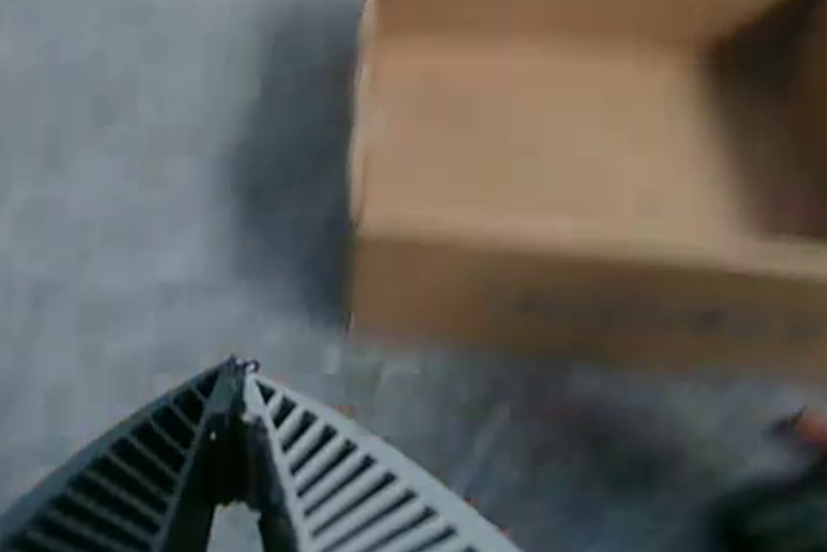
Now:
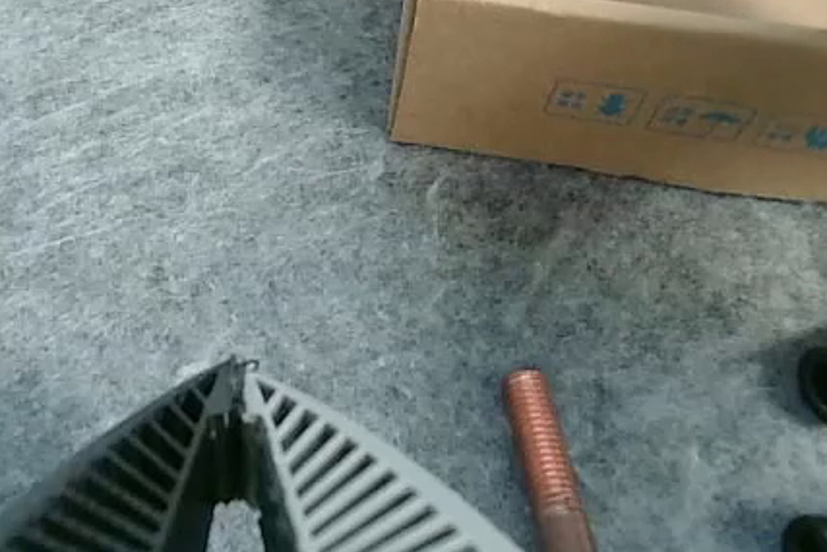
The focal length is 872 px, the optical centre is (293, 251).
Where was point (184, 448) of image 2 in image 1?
on the gripper
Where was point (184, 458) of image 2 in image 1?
on the gripper
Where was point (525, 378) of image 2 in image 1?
hidden
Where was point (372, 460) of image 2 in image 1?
on the gripper
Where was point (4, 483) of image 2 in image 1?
out of view
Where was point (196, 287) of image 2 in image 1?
hidden
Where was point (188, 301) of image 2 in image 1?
hidden
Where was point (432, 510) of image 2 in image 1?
on the gripper
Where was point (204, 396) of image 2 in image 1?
on the gripper
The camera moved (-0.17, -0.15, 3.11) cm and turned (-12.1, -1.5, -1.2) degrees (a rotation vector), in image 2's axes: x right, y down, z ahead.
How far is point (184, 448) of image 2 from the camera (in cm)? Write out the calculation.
Match in image 1: it moves with the camera, so can't triangulate
Depth ≈ 11.1 cm
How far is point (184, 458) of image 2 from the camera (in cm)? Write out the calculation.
Match in image 1: it moves with the camera, so can't triangulate
Depth ≈ 10.9 cm
